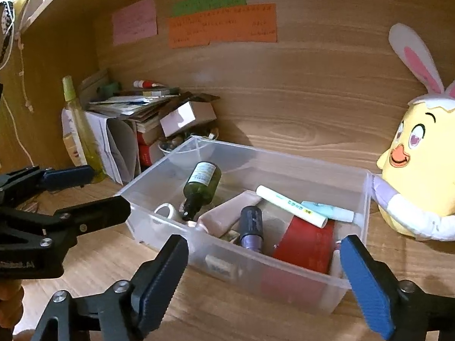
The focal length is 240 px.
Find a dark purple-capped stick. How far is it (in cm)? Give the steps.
Pixel: (252, 226)
Opposite edges: (239, 229), (262, 228)
Size in the image = sqrt((262 - 239)^2 + (229 - 228)^2) = 23 px
Actual size ≈ 2.6 cm
Distance = focal length * actual size / size in the image = 240 * 2.6 / 23 = 27.1 cm
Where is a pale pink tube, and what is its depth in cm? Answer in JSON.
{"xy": [228, 215], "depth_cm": 28.5}
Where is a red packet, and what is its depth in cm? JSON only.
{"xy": [306, 242], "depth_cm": 25.4}
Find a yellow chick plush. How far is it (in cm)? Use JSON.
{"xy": [435, 169], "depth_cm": 19.2}
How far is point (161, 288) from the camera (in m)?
0.076
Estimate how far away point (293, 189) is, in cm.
32.2
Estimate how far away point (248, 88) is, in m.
0.377
